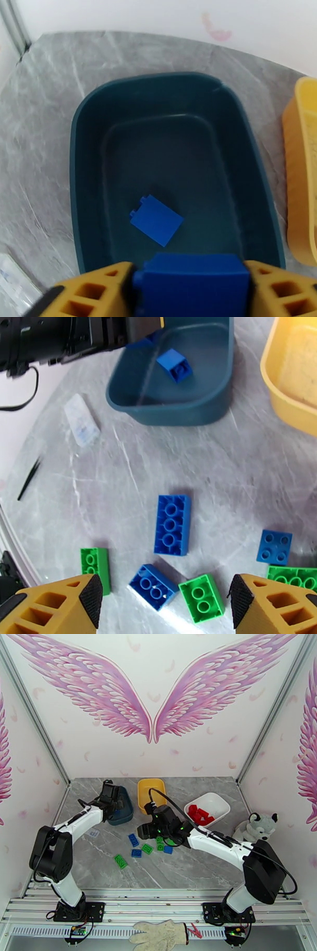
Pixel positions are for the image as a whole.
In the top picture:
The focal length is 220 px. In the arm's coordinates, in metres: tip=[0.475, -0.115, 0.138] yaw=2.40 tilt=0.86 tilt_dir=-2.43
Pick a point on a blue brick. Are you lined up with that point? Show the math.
Blue brick: pixel (192, 279)
Spot straight below the gripper: (194, 270)
Offset right in the image ≈ -0.005 m
Offset up in the image ≈ 0.001 m
Image right, in the arm's axes = (cos(yaw), sin(yaw)) = (cos(2.40), sin(2.40)) = (-0.737, 0.675)
Image up, in the arm's axes = (-sin(yaw), cos(yaw)) = (-0.675, -0.737)
Move = offset right * image right + offset up * image up = -0.005 * (-0.737, 0.675) + 0.001 * (-0.675, -0.737) = (0.003, -0.004) m
Target = tip + move = (0.475, -0.115) + (0.003, -0.004) = (0.478, -0.119) m
Distance to move = sqrt(0.003^2 + (-0.004)^2) = 0.005 m
Lined up (within 0.02 m)? 0.005 < 0.02, so yes
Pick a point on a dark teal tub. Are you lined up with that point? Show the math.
Dark teal tub: pixel (159, 146)
Spot straight below the gripper: (194, 270)
Offset right in the image ≈ -0.018 m
Offset up in the image ≈ 0.120 m
Image right, in the arm's axes = (cos(yaw), sin(yaw)) = (cos(2.40), sin(2.40)) = (-0.737, 0.675)
Image up, in the arm's axes = (-sin(yaw), cos(yaw)) = (-0.675, -0.737)
Move = offset right * image right + offset up * image up = -0.018 * (-0.737, 0.675) + 0.120 * (-0.675, -0.737) = (-0.068, -0.101) m
Target = tip + move = (0.475, -0.115) + (-0.068, -0.101) = (0.407, -0.216) m
Distance to move = sqrt((-0.068)^2 + (-0.101)^2) = 0.122 m
Lined up (within 0.02 m)? 0.122 >= 0.02, so no
